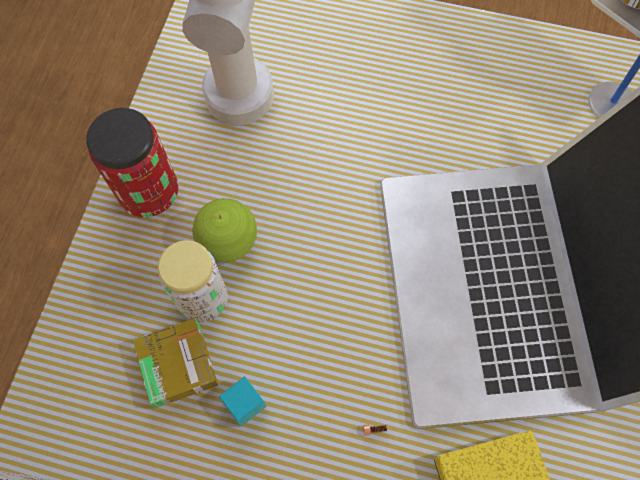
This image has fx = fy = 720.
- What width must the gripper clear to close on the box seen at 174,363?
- 7.9 cm wide.
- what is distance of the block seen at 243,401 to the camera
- It's roughly 80.5 cm from the lens.
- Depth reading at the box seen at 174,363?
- About 83.3 cm from the camera.
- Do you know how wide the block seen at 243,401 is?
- Around 3.5 cm across.
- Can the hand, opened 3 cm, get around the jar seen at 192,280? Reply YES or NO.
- NO
